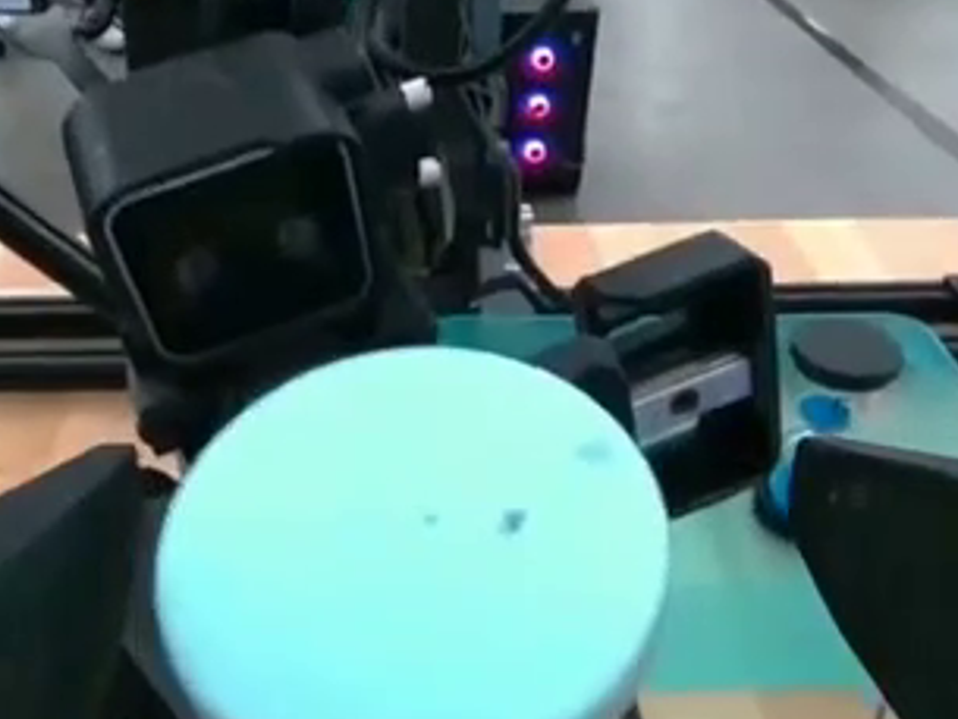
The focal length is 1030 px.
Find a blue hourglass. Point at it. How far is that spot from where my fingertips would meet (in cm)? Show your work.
Where the fingertips would meet: at (480, 487), depth ≈ 10.9 cm
Blue hourglass: at (409, 557), depth ≈ 8.5 cm
Ahead = object depth - fingertip depth = 8.5 - 10.9 = -2.4 cm
Right of the fingertips ≈ -0.8 cm
Down from the fingertips ≈ 0.2 cm
Distance = sqrt(ahead^2 + right^2 + down^2) = sqrt((-2.4)^2 + (-0.8)^2 + 0.2^2) = 2.5 cm
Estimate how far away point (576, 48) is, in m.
2.473
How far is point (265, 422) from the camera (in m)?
0.096
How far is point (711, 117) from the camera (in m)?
3.018
